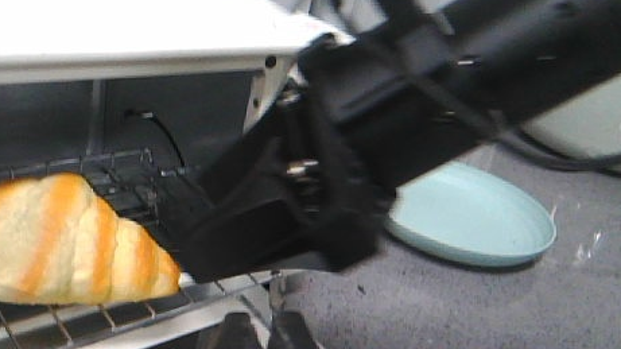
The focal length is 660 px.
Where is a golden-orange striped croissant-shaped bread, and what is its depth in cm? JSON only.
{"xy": [24, 241], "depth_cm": 31.6}
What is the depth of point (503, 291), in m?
0.571
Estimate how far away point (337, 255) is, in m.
0.253
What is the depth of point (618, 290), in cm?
60.4
